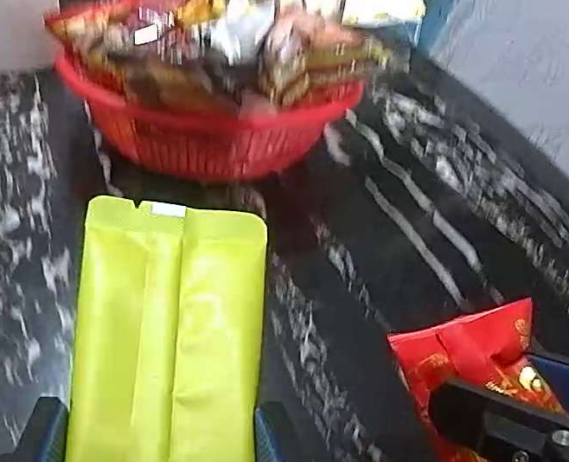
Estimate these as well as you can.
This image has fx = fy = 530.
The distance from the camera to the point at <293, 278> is 25.6 cm.
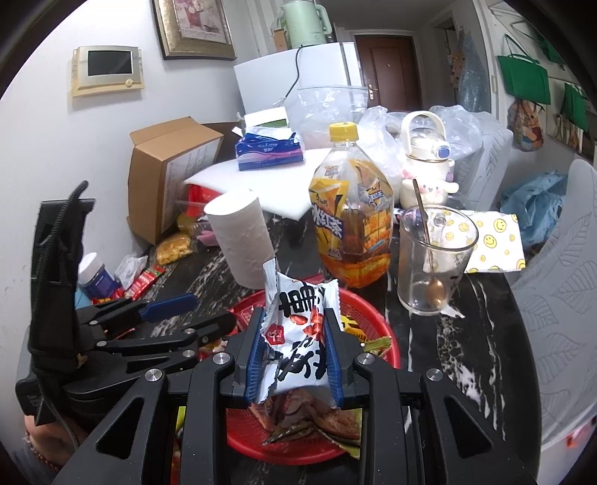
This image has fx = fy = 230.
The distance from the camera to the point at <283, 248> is 39.8 cm.
